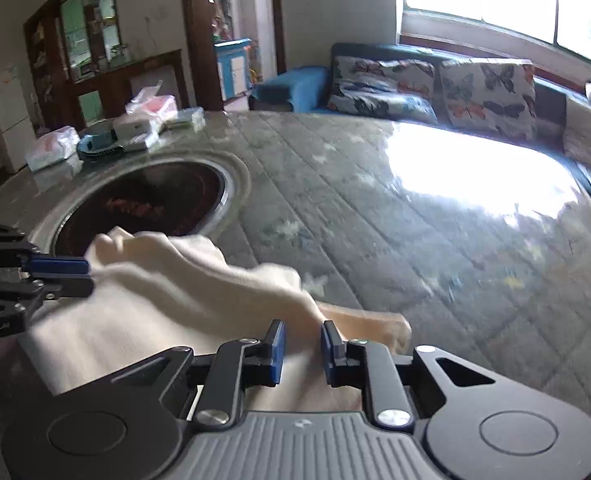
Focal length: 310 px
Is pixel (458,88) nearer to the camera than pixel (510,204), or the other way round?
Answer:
From the camera's viewpoint, the closer of pixel (510,204) and pixel (458,88) is pixel (510,204).
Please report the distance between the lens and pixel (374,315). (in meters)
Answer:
The camera is separated from pixel (374,315) by 0.19 m.
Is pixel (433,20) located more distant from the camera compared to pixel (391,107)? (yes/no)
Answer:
Yes
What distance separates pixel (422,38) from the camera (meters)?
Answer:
Pixel (422,38) lies at roughly 1.68 m from the camera.
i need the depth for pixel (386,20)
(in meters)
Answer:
From the lens, pixel (386,20) is about 1.50 m away.
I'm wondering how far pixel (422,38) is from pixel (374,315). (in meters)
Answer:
Measured in 3D, the distance from pixel (374,315) to pixel (422,38) is 2.25 m.
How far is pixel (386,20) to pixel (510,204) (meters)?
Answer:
Between pixel (386,20) and pixel (510,204), the distance is 1.83 m.
